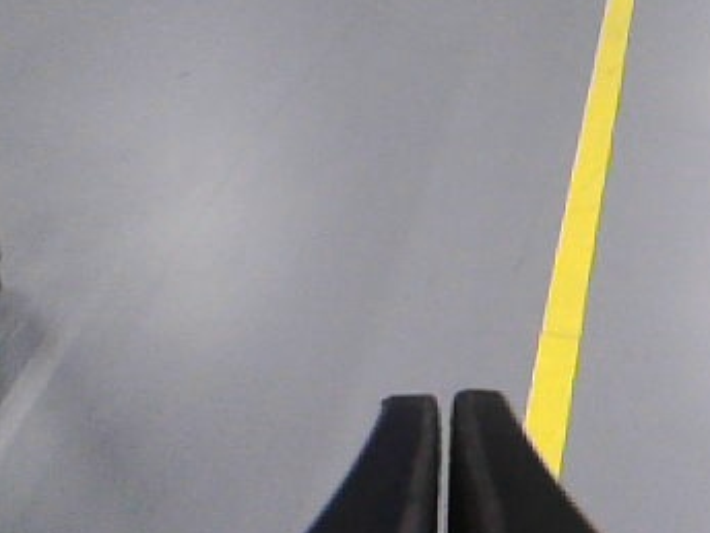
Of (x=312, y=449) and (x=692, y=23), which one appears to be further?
(x=692, y=23)

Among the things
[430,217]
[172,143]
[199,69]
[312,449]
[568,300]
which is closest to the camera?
[312,449]

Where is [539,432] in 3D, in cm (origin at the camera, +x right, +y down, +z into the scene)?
(23.8, 21.5, 131.2)

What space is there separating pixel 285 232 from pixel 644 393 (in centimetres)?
59.6

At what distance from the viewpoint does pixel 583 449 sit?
129.3 cm

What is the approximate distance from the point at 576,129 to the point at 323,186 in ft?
1.527

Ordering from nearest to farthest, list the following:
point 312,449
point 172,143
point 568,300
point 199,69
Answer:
point 312,449 → point 568,300 → point 172,143 → point 199,69

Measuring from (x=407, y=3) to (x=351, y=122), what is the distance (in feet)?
1.382

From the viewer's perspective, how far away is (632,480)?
1.259m

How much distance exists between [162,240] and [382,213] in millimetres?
342

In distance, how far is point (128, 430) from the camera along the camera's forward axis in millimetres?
1342

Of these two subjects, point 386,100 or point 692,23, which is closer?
point 386,100

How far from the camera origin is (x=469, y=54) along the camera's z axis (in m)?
1.936

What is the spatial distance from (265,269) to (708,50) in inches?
39.80

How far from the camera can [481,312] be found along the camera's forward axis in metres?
1.462

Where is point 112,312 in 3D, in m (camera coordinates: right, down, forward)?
(-0.342, 0.065, 1.490)

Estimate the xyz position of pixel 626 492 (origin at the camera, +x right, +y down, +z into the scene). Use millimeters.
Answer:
(334, 278, 1248)

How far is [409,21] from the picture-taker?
202.9cm

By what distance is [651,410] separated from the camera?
1333 mm

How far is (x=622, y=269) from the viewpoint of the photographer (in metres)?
1.516

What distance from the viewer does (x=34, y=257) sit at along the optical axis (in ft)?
5.173

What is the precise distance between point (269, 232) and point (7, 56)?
714mm

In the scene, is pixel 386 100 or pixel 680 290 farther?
pixel 386 100
